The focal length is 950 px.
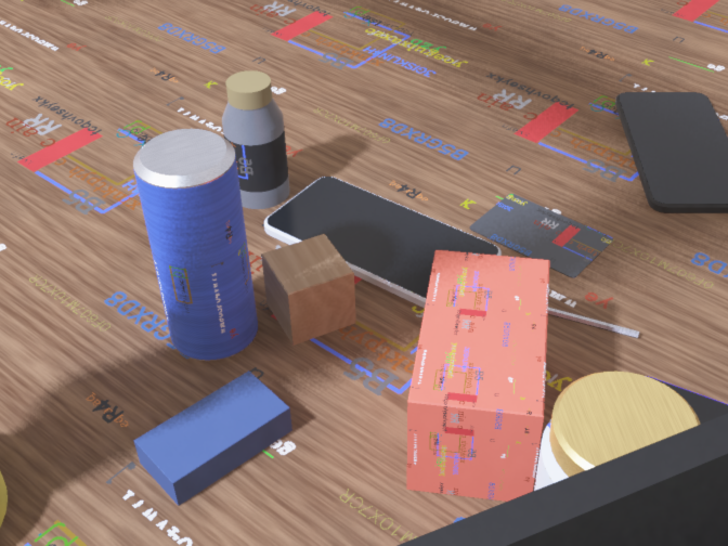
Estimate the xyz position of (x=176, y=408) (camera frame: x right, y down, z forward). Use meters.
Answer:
(-0.107, 0.077, 0.544)

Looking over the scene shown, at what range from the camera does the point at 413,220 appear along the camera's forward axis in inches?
25.94

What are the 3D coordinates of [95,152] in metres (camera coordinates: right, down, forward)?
(-0.209, -0.094, 0.747)

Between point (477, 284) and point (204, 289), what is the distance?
0.151m

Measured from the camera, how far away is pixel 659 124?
0.747 meters

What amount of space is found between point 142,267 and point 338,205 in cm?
14.1

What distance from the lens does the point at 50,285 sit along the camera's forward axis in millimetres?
628

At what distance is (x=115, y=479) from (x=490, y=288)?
0.734ft

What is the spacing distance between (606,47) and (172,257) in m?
0.515

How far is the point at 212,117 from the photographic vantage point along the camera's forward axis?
783 mm

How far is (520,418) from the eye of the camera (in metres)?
0.446

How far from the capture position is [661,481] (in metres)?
0.291

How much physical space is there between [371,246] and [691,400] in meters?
0.229

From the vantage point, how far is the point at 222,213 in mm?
506

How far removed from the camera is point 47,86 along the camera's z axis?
32.58 inches

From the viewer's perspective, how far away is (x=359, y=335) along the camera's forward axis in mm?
586

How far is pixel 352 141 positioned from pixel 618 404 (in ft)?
1.393

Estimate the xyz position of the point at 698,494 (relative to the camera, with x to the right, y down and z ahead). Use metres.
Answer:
(0.109, 0.072, 0.307)
